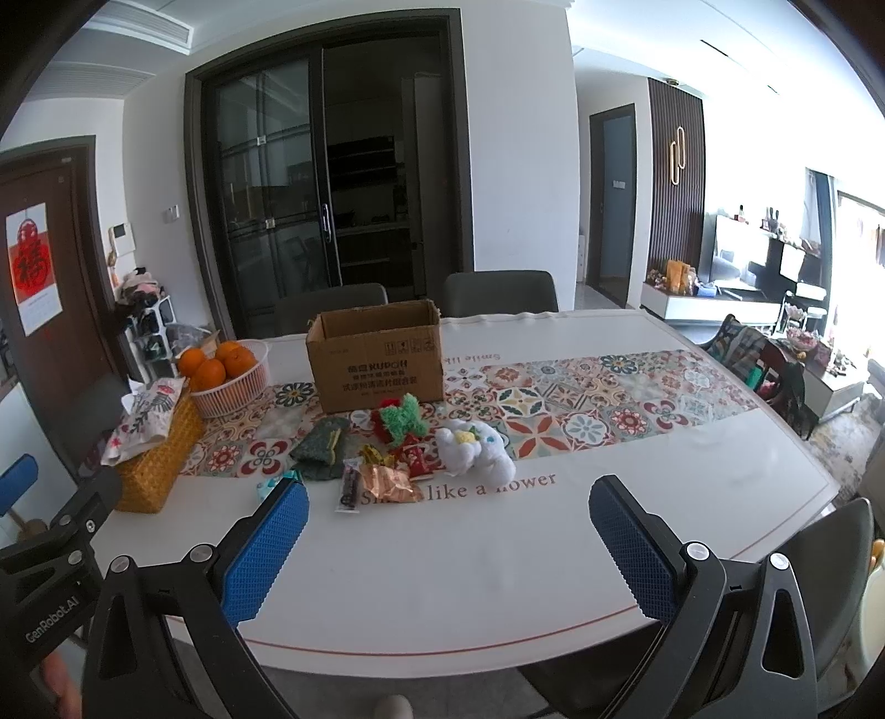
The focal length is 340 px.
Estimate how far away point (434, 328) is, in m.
0.552
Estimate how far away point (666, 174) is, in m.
2.068
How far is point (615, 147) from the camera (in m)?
2.697
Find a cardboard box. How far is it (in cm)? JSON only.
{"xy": [370, 355], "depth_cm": 56.3}
